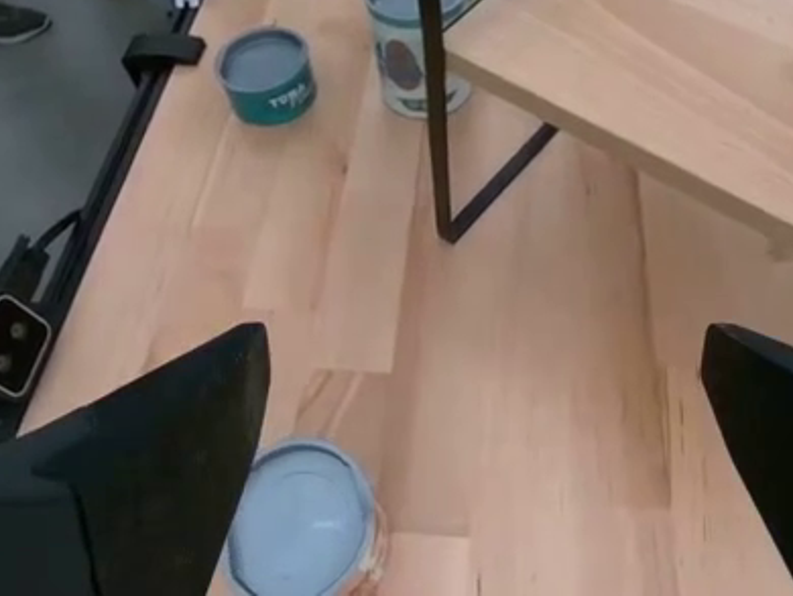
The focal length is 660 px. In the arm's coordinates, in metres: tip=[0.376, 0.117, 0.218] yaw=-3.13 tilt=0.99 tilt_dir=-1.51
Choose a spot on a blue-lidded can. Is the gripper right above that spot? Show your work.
Blue-lidded can: pixel (265, 66)
Going straight down, the gripper lands at: (497, 572)
Offset right in the picture ≈ -0.139 m
Offset up in the picture ≈ 0.304 m
Picture right, in the arm's axes = (cos(yaw), sin(yaw)) = (cos(-3.13), sin(-3.13)) = (-1.000, -0.012)
Picture up, in the arm's axes = (-sin(yaw), cos(yaw)) = (0.012, -1.000)
Move = offset right × picture right + offset up × picture up = -0.139 × (-1.000, -0.012) + 0.304 × (0.012, -1.000) = (0.143, -0.302) m
Goal = tip + move = (0.376, 0.117) + (0.143, -0.302) = (0.519, -0.185) m
Distance to move = √(0.143² + (-0.302)²) = 0.334 m
Lined up (within 0.02 m)? 0.334 ≥ 0.02, so no
